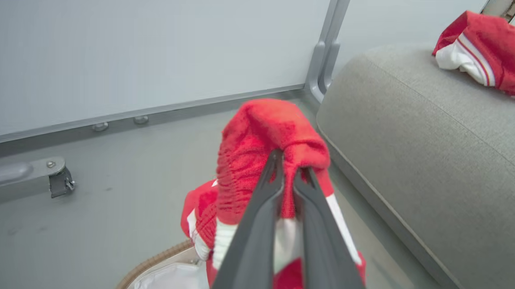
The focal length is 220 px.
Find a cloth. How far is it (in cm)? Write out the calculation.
Position in the image: (483, 48)
Edge pixels: (481, 83), (507, 22)
Size in the image = sqrt((507 - 481)**2 + (83 - 22)**2) = 66 px
Physical size ~ 10.1 cm
Distance = focal length * physical size / size in the image = 220 * 10.1 / 66 = 33.7 cm
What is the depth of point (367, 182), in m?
0.499
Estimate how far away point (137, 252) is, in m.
0.415
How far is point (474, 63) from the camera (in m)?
0.374
